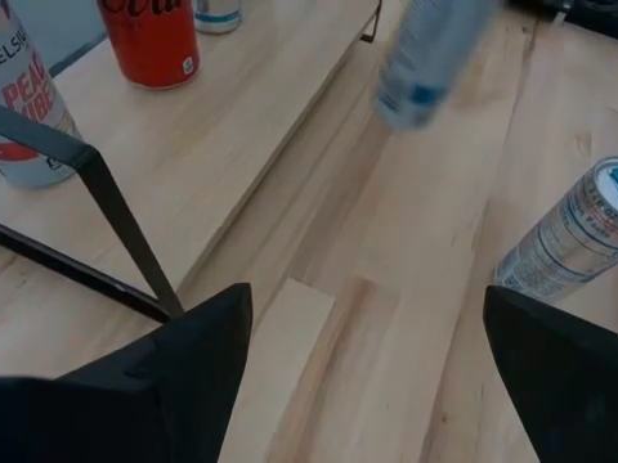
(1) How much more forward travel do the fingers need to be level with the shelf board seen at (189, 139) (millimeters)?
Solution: About 239 millimeters.
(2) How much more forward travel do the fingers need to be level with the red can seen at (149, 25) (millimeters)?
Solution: About 238 millimeters.
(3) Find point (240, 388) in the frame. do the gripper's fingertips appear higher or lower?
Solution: Higher.
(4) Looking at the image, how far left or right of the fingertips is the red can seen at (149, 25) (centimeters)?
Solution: Left: 15.0 centimeters.
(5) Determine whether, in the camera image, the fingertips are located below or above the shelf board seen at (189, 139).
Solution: Below.
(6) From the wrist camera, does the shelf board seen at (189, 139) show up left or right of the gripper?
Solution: Left.
